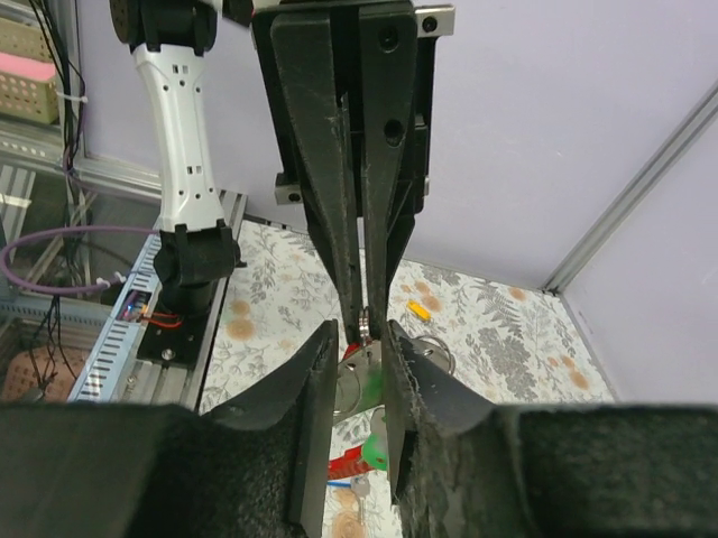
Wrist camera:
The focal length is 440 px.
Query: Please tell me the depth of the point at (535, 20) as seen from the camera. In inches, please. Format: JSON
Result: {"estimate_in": 26.4}
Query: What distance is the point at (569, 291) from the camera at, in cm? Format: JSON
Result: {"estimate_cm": 100.9}
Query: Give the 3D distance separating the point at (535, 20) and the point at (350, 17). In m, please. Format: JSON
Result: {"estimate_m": 0.650}
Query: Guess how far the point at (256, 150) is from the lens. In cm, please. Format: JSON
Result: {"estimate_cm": 78.1}
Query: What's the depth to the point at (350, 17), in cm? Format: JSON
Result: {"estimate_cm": 15.8}
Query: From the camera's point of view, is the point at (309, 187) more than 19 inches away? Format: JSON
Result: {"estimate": false}
